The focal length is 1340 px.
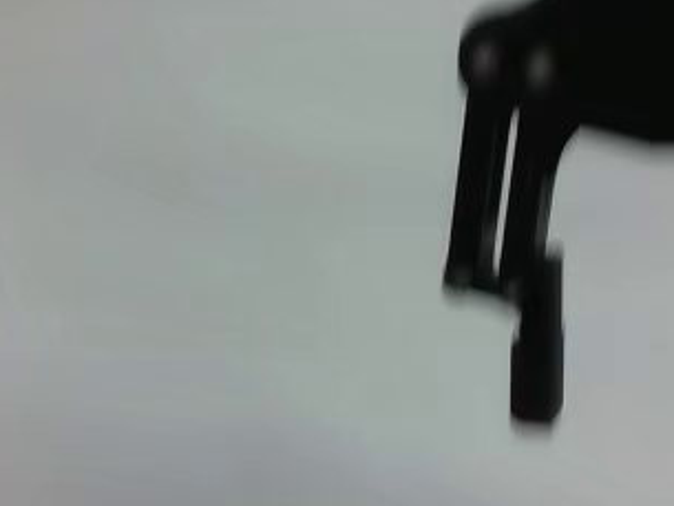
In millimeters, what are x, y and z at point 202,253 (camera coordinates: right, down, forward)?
(-47, 0, 472)

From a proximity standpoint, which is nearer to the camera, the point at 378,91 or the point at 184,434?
the point at 184,434

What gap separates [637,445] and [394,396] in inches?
2.92

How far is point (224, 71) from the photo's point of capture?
600 mm

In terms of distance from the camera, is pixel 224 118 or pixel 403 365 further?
pixel 224 118

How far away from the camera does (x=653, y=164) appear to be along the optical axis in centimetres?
58.5

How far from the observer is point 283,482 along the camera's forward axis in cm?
37.9

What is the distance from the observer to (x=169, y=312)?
17.30 inches

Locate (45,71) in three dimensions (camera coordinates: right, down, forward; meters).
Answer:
(-0.125, -0.078, 0.573)

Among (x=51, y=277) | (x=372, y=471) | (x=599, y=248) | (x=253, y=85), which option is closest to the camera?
(x=372, y=471)

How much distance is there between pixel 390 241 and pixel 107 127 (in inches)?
5.09

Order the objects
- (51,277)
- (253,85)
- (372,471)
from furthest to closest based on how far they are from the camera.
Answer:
(253,85) > (51,277) > (372,471)

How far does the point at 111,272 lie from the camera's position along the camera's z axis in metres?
0.453

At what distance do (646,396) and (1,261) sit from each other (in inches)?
8.52

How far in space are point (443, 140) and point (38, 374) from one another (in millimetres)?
235

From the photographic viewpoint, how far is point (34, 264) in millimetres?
451

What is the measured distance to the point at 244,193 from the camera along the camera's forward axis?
0.513 meters

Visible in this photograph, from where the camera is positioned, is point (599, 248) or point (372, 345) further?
point (599, 248)

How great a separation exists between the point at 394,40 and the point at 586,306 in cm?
22.0

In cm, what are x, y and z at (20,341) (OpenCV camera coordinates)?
(-9.8, 2.8, 41.3)

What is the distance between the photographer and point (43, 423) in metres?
0.383

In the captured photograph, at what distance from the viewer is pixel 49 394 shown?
1.292ft

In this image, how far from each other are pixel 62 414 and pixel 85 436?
1.2cm
